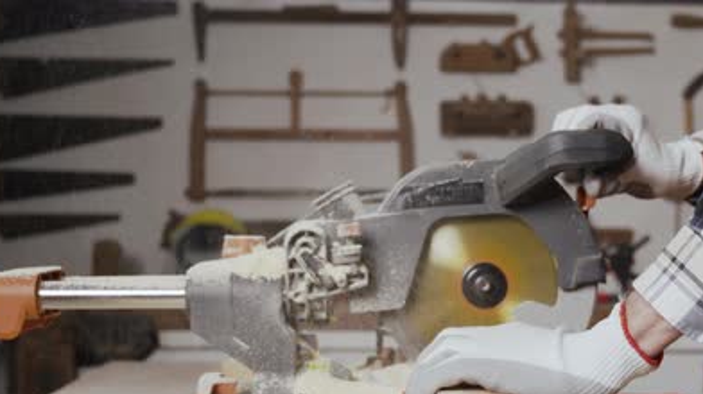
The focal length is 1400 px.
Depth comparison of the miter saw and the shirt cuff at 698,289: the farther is the miter saw.
